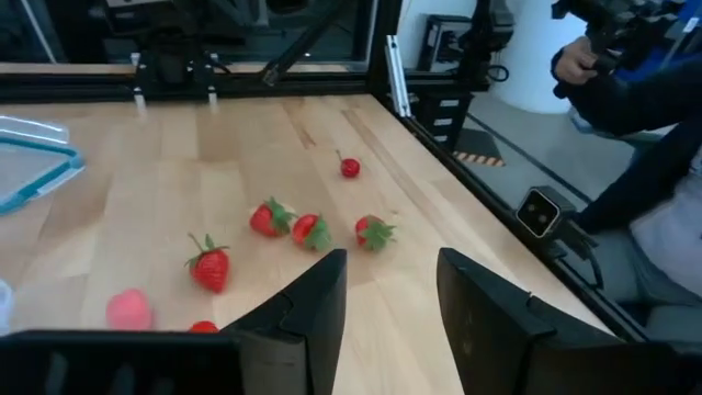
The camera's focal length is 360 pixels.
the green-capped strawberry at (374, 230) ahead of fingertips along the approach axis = 0.218 m.
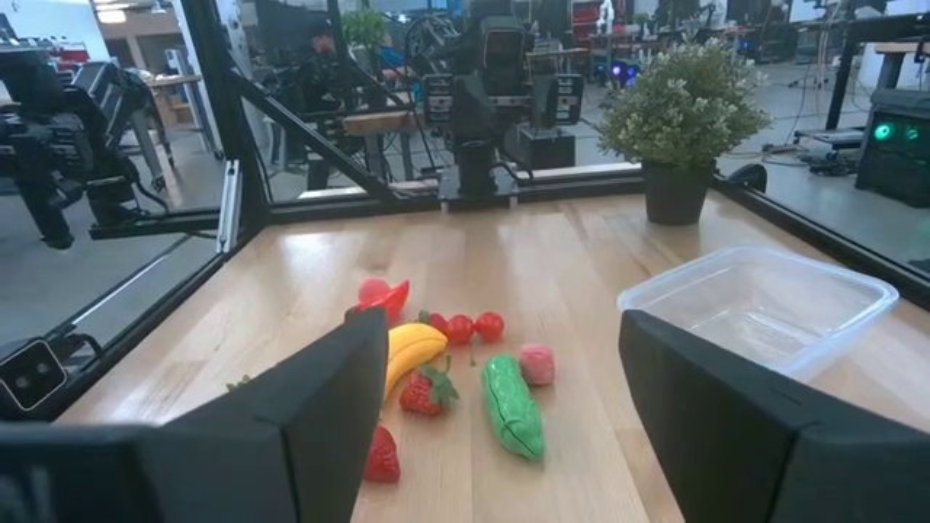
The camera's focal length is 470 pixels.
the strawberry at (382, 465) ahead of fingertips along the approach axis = 0.126 m.
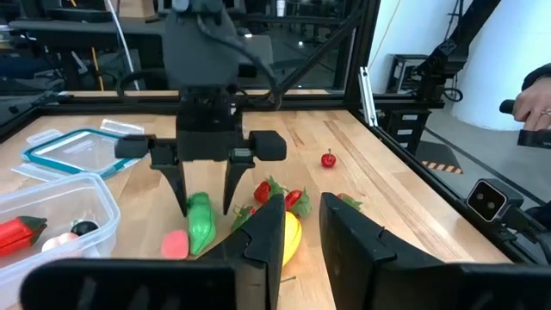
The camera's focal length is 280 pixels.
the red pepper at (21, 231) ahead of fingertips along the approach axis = 0.144 m.
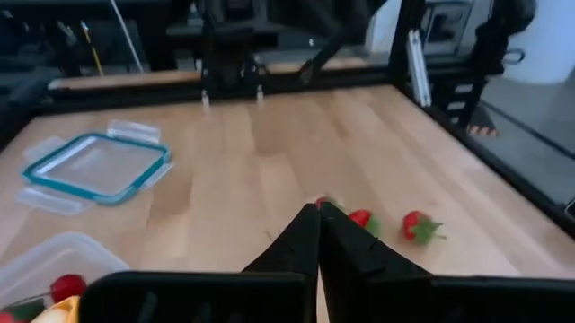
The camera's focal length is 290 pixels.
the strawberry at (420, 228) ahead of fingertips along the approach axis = 0.165 m.
